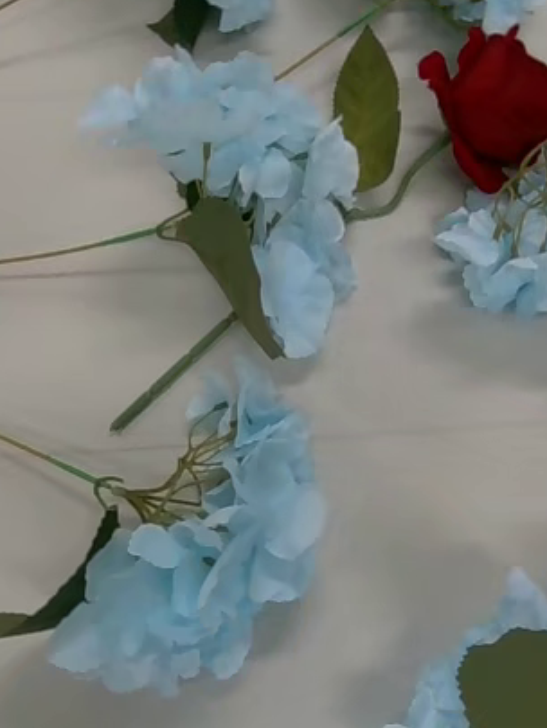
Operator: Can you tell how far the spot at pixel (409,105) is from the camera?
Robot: Approximately 479 millimetres.
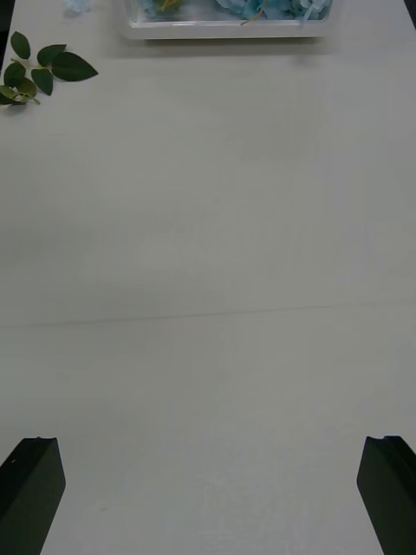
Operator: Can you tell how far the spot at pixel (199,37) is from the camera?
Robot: Approximately 566 millimetres.
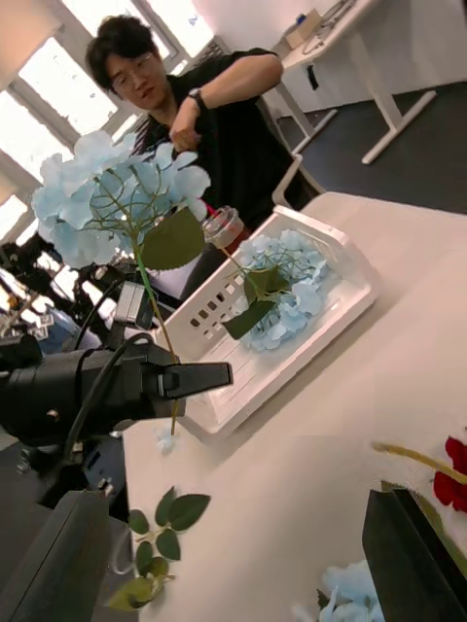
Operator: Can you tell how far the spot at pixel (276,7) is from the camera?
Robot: Approximately 2766 millimetres.
